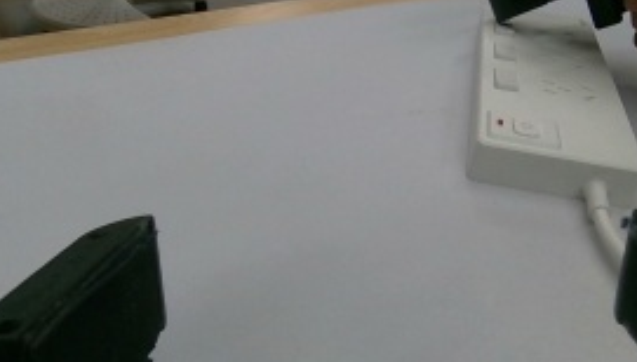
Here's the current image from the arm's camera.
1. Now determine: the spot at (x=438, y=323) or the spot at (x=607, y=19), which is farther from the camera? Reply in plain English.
The spot at (x=607, y=19), I'd say.
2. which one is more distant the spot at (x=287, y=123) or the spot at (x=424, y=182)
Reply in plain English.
That's the spot at (x=287, y=123).
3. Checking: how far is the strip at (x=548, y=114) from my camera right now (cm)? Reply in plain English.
I'd estimate 28.6 cm.
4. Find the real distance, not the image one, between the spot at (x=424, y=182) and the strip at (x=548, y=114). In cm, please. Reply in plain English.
Straight line: 8.4 cm.
